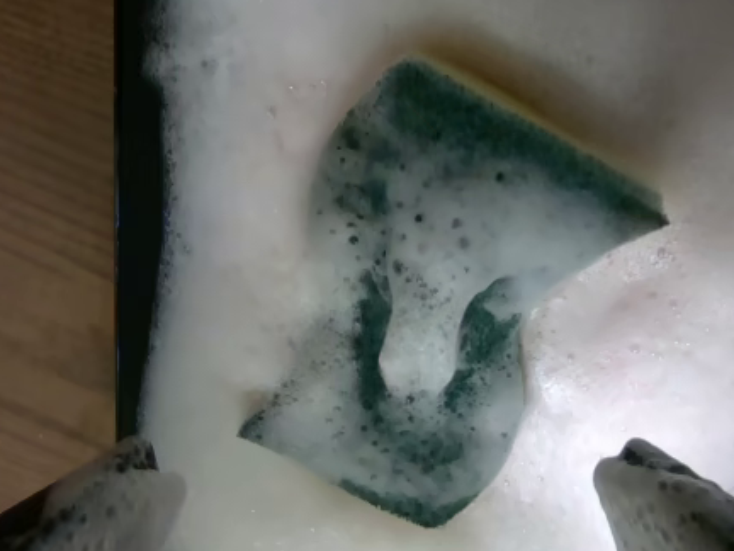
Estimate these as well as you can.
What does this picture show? A dark green scouring sponge lies partly covered in white suds in a foam-filled container, with two foamy gripper tips at the bottom corners and a brown wood-grain surface on the left.
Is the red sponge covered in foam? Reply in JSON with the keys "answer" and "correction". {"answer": "yes, partly", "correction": "the sponge is green, not red"}
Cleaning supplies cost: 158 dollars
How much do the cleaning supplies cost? 158 dollars
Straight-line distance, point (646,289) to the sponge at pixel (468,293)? 44 mm.
